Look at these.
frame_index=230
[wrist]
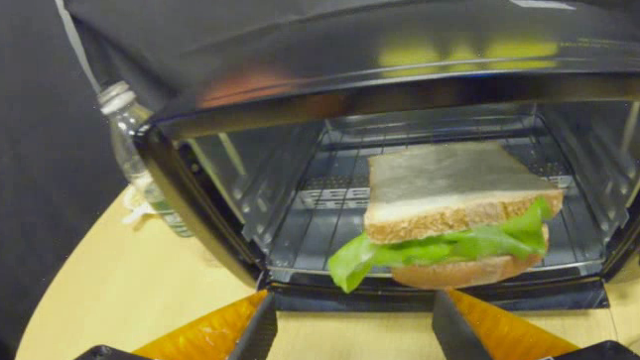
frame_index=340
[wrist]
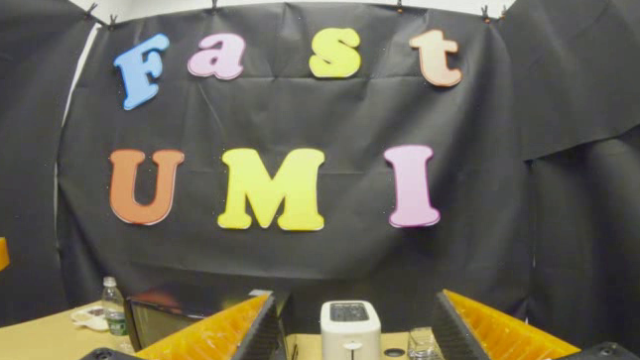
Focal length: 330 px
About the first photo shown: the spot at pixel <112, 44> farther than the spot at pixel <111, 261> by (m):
0.130
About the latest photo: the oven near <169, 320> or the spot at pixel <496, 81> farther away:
spot at pixel <496, 81>
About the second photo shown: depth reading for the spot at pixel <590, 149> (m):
0.642
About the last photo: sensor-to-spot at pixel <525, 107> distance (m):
0.954
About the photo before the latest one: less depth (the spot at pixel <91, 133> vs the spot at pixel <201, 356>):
spot at pixel <201, 356>
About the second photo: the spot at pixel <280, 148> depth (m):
1.063
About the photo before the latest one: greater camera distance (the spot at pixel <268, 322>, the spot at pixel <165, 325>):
spot at pixel <165, 325>
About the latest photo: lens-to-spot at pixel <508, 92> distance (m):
1.028
